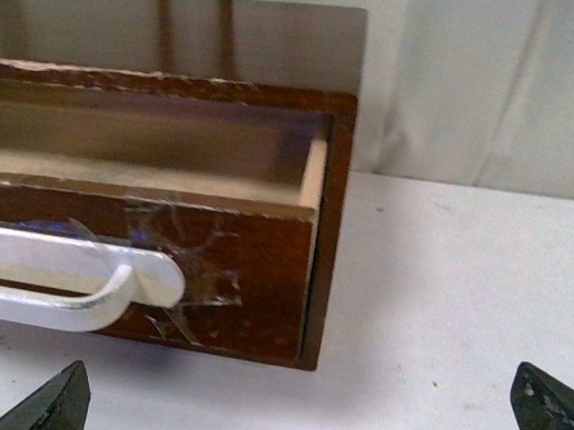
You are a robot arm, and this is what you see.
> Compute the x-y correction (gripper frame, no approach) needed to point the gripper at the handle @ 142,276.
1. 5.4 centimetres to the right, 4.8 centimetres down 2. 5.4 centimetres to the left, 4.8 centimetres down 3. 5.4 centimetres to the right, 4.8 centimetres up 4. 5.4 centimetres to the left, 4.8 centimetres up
2
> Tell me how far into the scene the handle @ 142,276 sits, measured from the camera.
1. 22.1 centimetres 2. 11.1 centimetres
1
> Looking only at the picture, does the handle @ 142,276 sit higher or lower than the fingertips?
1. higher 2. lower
1
